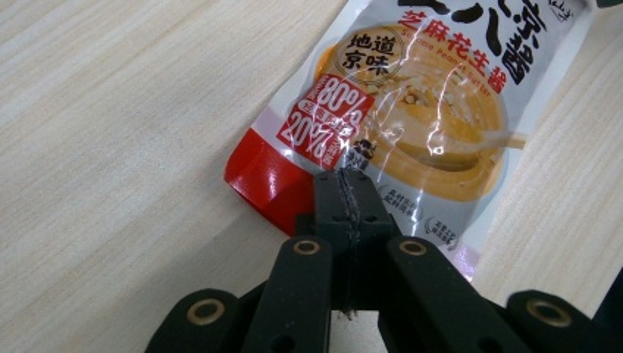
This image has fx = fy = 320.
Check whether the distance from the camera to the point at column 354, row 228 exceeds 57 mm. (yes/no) Yes
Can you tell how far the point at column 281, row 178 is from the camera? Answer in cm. 10.8 cm
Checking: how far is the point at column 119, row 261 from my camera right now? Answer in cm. 10.3 cm
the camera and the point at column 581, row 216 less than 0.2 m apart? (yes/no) Yes
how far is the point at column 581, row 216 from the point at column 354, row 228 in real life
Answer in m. 0.117 m
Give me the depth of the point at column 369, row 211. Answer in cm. 7.8 cm
